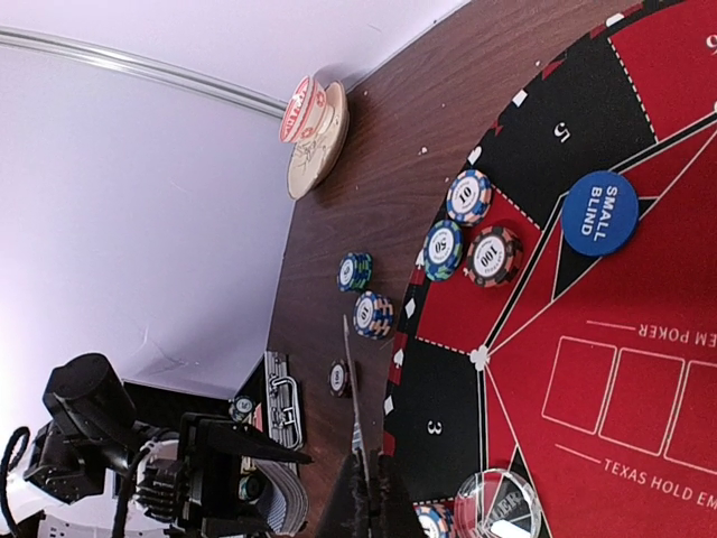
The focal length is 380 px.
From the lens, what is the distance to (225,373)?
656mm

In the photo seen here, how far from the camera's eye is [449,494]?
0.221 metres

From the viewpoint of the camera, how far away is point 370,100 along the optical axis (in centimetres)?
48.4

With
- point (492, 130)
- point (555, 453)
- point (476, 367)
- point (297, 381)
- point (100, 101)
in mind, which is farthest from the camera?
point (100, 101)

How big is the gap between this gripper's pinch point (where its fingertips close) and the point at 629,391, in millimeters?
135

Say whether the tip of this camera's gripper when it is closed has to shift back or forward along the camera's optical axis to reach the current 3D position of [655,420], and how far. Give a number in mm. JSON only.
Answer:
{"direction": "forward", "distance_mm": 36}

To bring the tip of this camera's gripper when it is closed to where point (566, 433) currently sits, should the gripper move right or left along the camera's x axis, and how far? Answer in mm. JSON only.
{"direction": "right", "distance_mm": 104}

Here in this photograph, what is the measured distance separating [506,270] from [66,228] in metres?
0.666

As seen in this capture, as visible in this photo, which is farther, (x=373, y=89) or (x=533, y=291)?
(x=373, y=89)

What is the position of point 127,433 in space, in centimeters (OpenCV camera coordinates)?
(-19.8, 14.0, 25.4)

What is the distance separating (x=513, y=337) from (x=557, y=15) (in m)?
0.244

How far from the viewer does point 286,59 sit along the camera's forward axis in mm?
549

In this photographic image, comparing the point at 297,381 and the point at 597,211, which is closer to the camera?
the point at 597,211

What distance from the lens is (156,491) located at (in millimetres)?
171

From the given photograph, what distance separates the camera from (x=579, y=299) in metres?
0.181

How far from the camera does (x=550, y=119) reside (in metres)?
0.219

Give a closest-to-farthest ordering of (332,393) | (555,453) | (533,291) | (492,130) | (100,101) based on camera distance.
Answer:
1. (555,453)
2. (533,291)
3. (492,130)
4. (332,393)
5. (100,101)

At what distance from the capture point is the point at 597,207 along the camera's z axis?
0.581ft

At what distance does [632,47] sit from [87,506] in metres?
0.903

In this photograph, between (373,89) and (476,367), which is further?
(373,89)

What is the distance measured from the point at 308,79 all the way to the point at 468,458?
1.725 ft

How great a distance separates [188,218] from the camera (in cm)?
62.5

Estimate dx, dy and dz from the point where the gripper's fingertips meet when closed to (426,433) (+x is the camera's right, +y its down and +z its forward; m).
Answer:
(0.044, 0.068, 0.166)

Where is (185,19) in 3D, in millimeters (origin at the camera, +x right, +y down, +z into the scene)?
(-270, -373, 449)

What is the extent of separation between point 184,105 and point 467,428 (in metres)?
0.696

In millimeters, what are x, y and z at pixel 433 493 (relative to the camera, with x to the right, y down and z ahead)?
(49, 161, 233)

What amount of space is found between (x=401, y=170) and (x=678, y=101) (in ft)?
0.880
